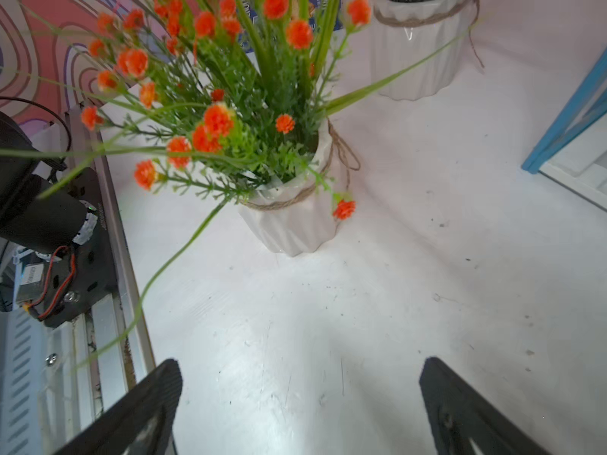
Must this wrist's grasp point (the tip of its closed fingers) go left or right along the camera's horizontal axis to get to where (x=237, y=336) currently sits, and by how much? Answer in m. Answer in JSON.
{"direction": "left", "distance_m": 0.053}

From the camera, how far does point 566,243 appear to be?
0.177 meters

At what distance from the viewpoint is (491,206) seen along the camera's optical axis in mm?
202

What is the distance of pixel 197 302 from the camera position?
0.225 metres

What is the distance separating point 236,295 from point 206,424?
0.085 m

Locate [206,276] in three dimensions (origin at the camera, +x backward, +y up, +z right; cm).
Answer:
(-23.6, -4.2, -9.0)

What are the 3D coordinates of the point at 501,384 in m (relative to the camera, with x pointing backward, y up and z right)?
(-0.151, -0.087, 0.118)

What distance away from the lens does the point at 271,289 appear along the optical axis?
21.4cm

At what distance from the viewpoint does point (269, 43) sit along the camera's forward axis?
4.24 inches

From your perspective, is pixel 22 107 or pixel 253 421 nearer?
pixel 253 421

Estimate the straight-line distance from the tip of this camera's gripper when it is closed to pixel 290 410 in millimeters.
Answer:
99

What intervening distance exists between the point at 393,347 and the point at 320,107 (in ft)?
0.500

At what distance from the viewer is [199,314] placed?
8.64 inches

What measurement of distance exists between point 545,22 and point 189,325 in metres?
0.470

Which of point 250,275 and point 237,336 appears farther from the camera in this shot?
point 250,275

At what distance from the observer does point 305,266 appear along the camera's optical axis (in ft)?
0.712

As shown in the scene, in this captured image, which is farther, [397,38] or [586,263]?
[397,38]

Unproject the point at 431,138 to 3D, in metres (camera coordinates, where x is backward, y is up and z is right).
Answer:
(-0.246, 0.081, 0.123)

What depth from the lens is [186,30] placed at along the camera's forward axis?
112mm

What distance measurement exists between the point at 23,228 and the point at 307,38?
0.319 m

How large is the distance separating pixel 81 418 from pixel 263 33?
28.3 cm

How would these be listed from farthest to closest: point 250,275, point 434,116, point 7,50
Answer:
point 7,50
point 434,116
point 250,275

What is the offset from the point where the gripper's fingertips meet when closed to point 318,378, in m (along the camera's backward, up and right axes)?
(-0.080, -0.046, 0.010)

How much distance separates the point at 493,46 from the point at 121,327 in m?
0.470

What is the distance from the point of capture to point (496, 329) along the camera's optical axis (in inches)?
6.48

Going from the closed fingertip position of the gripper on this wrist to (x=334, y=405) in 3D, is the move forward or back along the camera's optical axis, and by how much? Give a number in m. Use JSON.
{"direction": "forward", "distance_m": 0.071}

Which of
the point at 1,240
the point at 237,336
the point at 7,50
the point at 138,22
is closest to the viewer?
the point at 138,22
